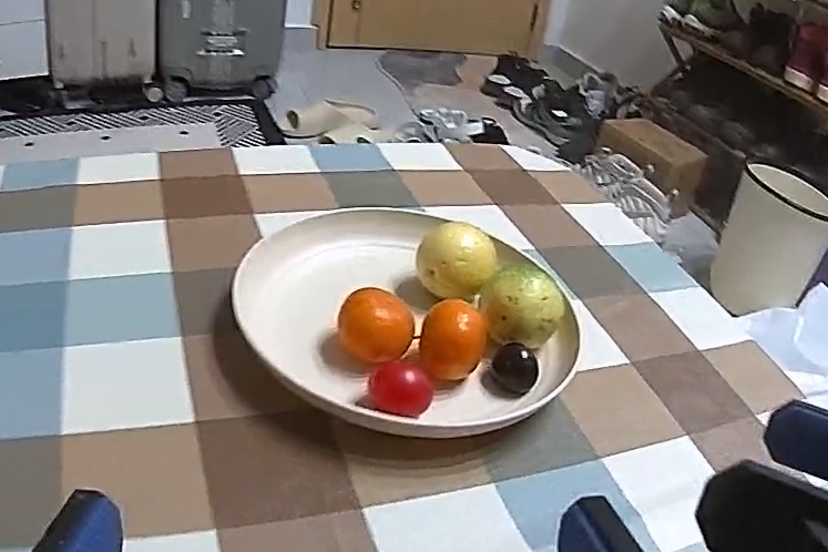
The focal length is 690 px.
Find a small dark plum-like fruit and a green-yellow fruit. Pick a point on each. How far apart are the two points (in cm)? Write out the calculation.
Small dark plum-like fruit: pixel (514, 370), depth ≈ 34.8 cm
Green-yellow fruit: pixel (453, 261), depth ≈ 38.6 cm
Difference in the image plane ≈ 6.6 cm
Depth difference = 38.6 - 34.8 = 3.8 cm
Total distance = √(difference in the image plane² + depth difference²) = √(6.6² + 3.8²) = 7.6 cm
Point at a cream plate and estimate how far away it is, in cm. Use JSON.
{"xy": [293, 280], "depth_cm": 40.7}
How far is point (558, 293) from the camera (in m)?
0.368
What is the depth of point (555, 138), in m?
1.788
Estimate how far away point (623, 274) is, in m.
0.478
